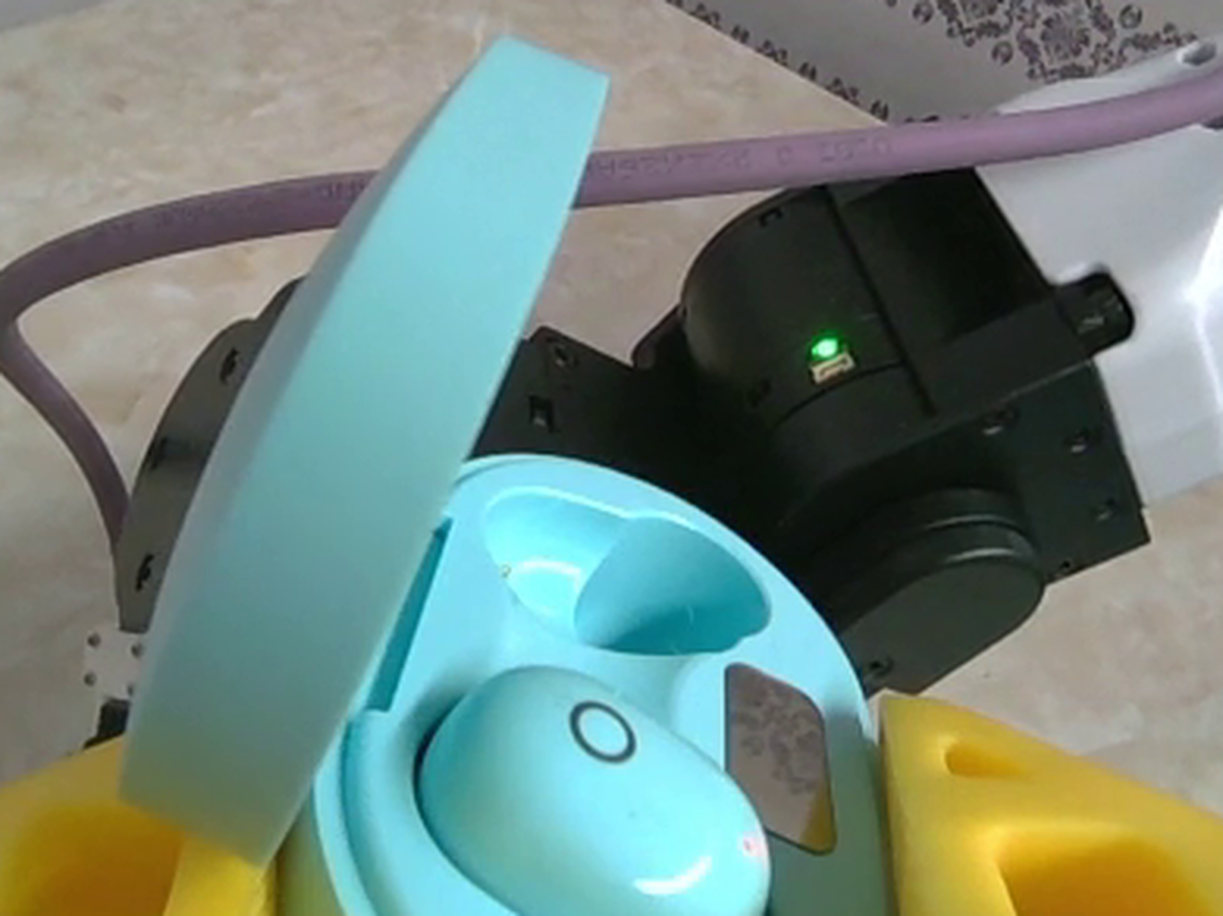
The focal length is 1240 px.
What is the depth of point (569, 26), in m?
0.788
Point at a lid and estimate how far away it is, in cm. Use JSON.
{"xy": [365, 399], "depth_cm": 6.2}
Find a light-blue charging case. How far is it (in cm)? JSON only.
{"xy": [355, 572], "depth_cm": 6.2}
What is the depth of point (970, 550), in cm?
19.0
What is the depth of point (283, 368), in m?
0.064
